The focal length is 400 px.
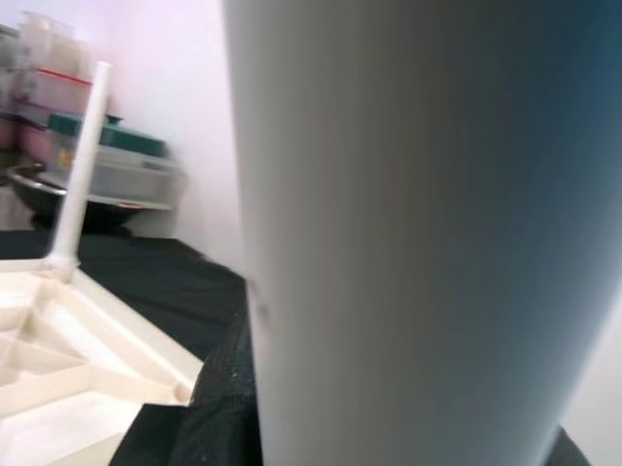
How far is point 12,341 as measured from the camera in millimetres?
453

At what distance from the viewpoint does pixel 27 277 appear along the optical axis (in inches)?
24.34

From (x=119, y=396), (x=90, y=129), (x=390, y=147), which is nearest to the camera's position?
(x=390, y=147)

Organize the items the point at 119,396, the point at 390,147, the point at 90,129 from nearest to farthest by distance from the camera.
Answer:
the point at 390,147
the point at 119,396
the point at 90,129

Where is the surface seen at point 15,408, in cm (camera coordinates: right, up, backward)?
(-30.0, -17.6, -39.5)

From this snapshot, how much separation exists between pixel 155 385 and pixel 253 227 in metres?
0.50

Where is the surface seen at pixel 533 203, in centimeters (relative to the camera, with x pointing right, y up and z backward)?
(2.7, 0.4, -4.8)

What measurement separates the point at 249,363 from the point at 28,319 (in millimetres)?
595

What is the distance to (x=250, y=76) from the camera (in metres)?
0.06

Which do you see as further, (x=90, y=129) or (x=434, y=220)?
(x=90, y=129)

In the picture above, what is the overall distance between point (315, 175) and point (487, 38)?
0.02 m

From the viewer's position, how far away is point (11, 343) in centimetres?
45.2

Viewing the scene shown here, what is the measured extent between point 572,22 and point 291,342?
5.2 cm

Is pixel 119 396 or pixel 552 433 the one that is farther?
pixel 119 396

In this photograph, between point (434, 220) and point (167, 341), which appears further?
point (167, 341)

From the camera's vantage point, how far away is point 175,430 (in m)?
0.06

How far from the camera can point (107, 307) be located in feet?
2.05

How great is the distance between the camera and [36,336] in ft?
1.67

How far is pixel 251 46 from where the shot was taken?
5.6 cm

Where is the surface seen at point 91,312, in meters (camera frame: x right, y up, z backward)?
(-0.340, -0.121, -0.603)

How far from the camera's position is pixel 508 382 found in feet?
0.18

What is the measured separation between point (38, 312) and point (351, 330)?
0.66 metres

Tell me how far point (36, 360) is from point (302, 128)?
543 millimetres
